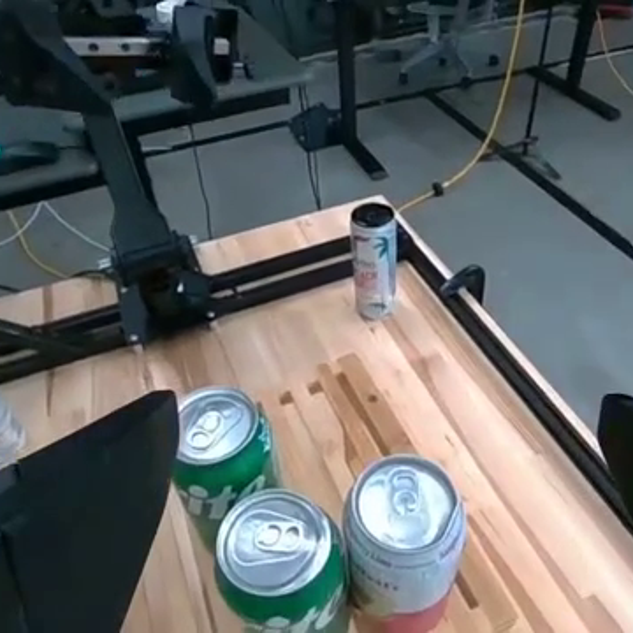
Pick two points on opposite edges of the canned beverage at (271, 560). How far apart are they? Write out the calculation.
Physical size ~ 6.4 cm
Edge pixels: (215, 560), (345, 560)
Size in pixels = 345 - 215 = 130 px
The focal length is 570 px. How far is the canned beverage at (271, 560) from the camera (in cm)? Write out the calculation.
Distance from the camera = focal length * physical size / size in pixels = 570 * 6.4 / 130 = 28.1 cm
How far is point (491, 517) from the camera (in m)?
0.584
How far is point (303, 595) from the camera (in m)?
0.263
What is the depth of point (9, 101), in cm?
33.1
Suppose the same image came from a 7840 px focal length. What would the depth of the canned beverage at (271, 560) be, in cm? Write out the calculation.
Distance from the camera = focal length * physical size / size in pixels = 7840 * 6.4 / 130 = 386.0 cm
